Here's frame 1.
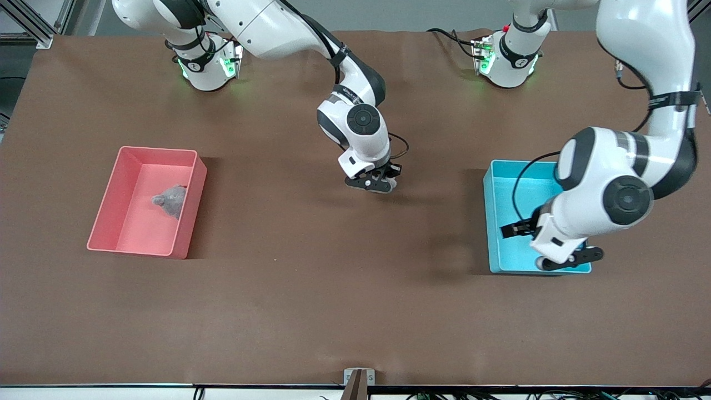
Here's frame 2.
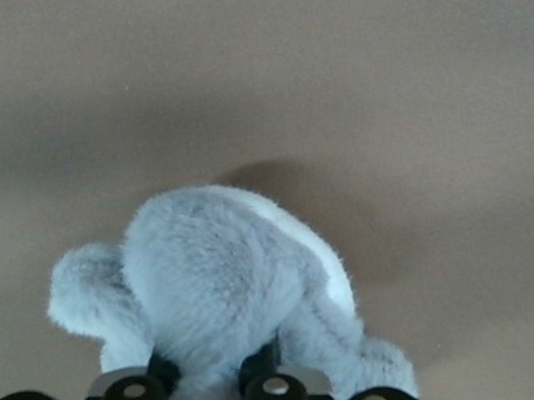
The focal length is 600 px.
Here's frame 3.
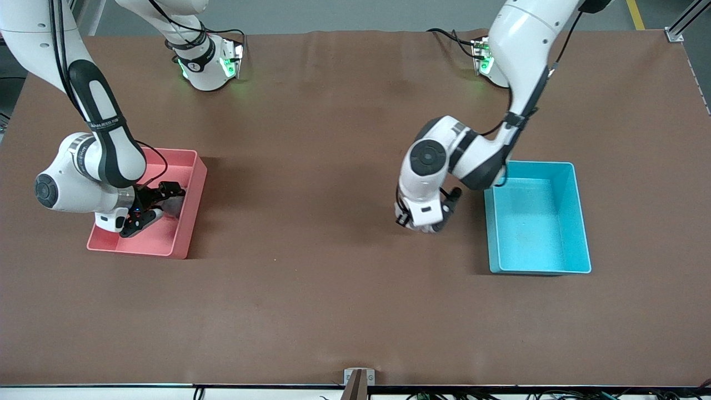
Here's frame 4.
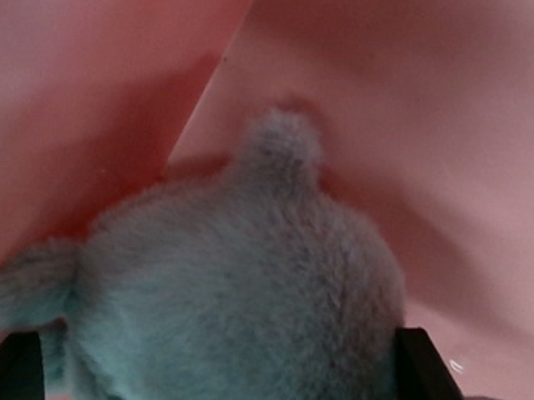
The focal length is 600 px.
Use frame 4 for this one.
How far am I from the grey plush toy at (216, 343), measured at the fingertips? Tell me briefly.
1.5 inches from the fingertips.

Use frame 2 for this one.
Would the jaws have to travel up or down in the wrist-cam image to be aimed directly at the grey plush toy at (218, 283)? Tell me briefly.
Move up in the image.

